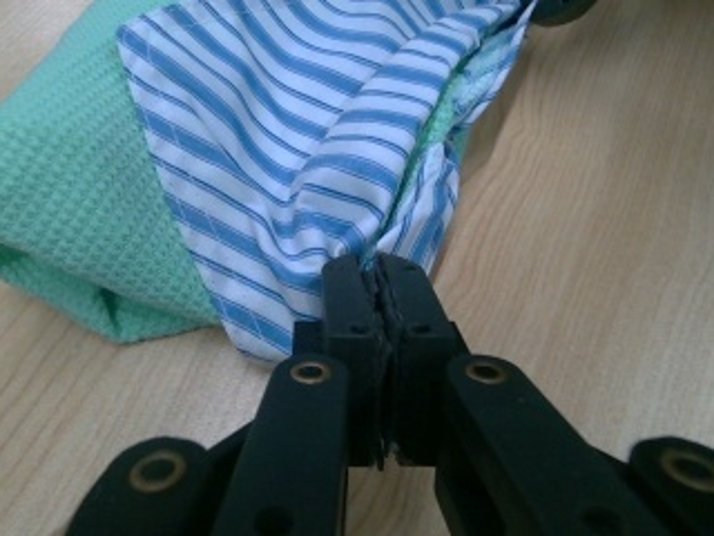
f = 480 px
Q1. How far does the camera sit from pixel [94, 338]?
A1. 11.8 centimeters

Q2. what depth is the striped cloth at [291, 123] at
A2. 13.2 centimeters

Q3. Checking: how far is the green cloth at [54, 190] from my camera right now?
A3. 9.9 centimeters

Q4. In this photo, does pixel [507, 204] lie less than 30 centimeters from the point the shot was taken from? Answer yes or no.
A4. yes

Q5. Which one is more distant from the lens: pixel [277, 179] or pixel [280, 333]?
A5. pixel [277, 179]

Q6. Measure how far the green cloth at [54, 190] and pixel [5, 398] are from each other.
A6. 5.4 centimeters

